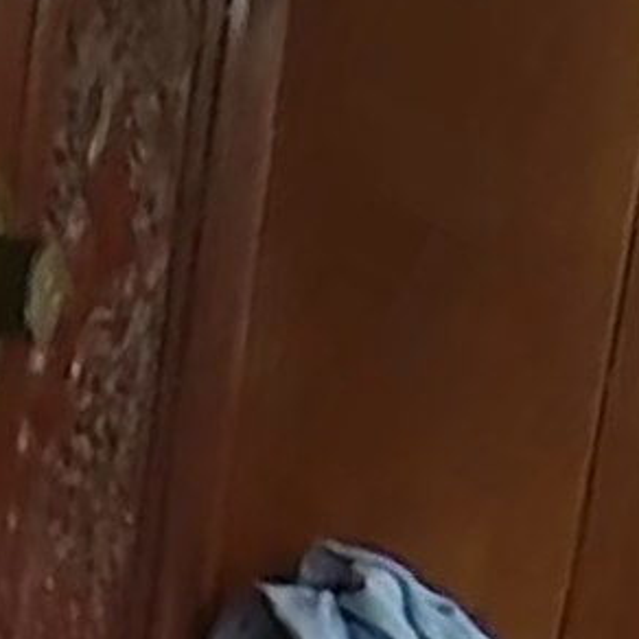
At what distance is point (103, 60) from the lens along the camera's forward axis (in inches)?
28.01

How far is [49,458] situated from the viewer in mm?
707

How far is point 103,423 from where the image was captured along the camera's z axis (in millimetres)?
803

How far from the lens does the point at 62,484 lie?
0.733 meters

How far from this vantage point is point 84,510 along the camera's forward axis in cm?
78.7

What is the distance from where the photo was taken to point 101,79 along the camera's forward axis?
71.1 centimetres
